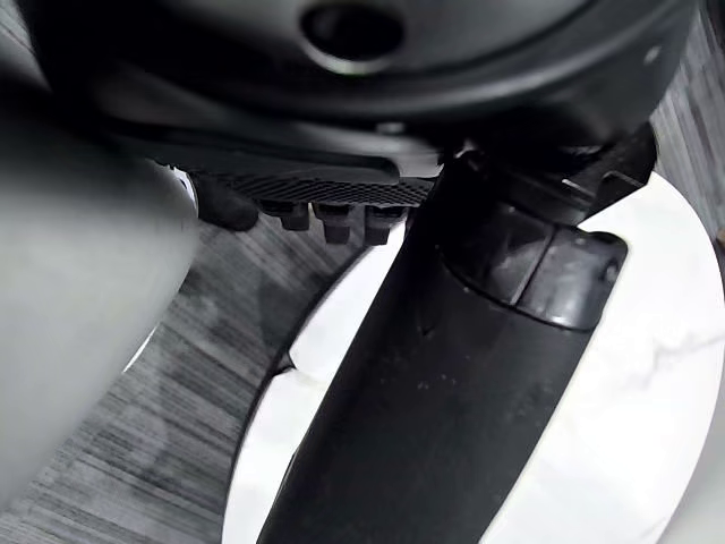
The spot at pixel (x=60, y=175) closer than 5 cm to the lens?
A: No
B: Yes
A
Distance of the spot at pixel (x=116, y=220) from the lens?
A: 7.1 cm
B: 14.5 cm
A
Give me the range from the camera to the spot at pixel (x=548, y=35).
A: 6.6 cm
B: 4.0 cm
B
How far does the camera sit from the spot at pixel (x=344, y=423)?
A: 55.5 cm
B: 7.0 cm
C: 13.9 cm
D: 27.8 cm
B
